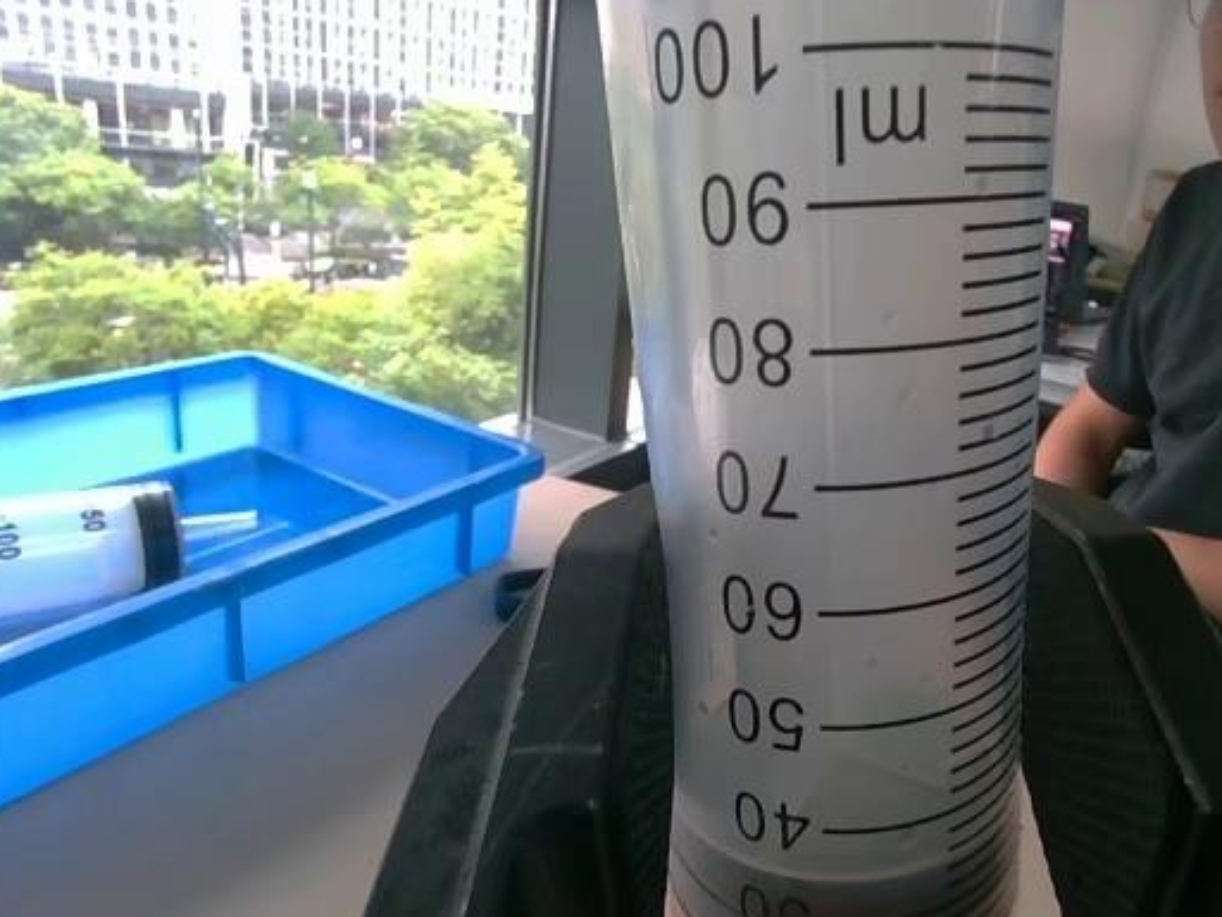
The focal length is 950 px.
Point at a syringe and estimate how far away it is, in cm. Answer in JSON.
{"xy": [832, 48], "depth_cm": 5.8}
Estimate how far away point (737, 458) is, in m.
0.067
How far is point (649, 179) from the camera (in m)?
0.065
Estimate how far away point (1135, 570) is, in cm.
7.3
